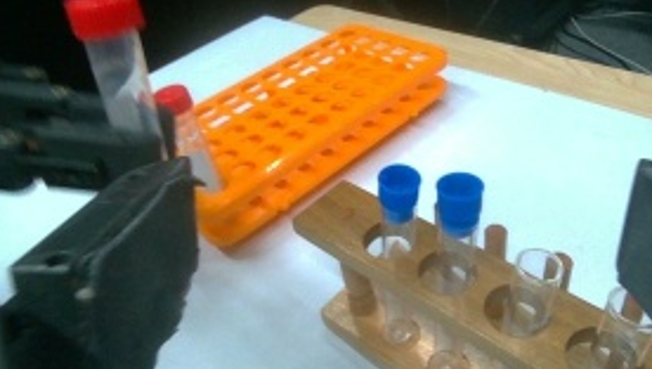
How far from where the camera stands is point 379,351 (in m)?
0.259

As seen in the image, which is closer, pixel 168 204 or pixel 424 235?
pixel 168 204

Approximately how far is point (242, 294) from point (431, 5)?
4.922 ft

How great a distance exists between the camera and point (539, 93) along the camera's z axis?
0.424 m

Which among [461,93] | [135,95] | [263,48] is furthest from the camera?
[263,48]

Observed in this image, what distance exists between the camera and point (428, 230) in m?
0.218

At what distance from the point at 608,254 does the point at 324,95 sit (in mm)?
225

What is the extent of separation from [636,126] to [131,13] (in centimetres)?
36.0

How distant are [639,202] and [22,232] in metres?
0.443

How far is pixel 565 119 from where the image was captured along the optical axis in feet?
1.285

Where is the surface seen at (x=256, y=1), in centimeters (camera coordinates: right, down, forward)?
(-19.9, -52.9, 146.9)

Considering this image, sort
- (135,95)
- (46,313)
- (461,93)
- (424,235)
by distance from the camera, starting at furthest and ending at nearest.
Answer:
(461,93), (424,235), (135,95), (46,313)

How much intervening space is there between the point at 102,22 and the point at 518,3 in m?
1.610

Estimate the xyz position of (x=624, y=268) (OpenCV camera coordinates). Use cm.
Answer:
(5.2, 1.5, 8.6)

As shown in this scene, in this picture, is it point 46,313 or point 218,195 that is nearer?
point 46,313

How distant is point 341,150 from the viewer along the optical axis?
38.0 centimetres

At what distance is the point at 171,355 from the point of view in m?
0.301

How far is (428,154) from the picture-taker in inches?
15.41

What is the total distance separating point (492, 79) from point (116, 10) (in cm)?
37.0

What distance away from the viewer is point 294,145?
353mm

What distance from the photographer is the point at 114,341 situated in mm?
70

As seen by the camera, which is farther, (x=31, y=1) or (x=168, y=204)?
(x=31, y=1)

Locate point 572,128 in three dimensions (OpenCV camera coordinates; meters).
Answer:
(0.189, -0.043, 0.380)
